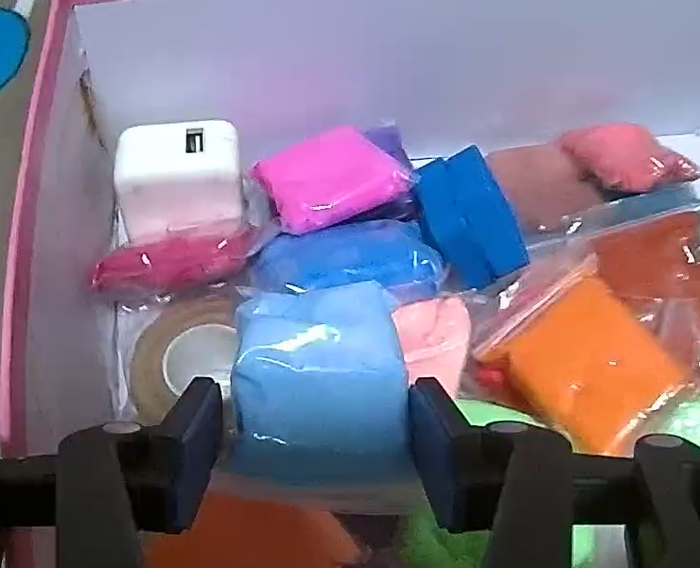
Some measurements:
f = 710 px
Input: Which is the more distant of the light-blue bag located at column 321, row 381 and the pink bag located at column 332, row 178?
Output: the pink bag
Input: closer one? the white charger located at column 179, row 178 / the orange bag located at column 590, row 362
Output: the orange bag
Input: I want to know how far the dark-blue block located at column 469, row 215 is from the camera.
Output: 23.1 cm
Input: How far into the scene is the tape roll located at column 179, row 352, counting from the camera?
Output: 21.8 cm
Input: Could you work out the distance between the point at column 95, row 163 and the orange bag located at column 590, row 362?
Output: 17.5 cm
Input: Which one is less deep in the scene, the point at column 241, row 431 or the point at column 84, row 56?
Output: the point at column 241, row 431
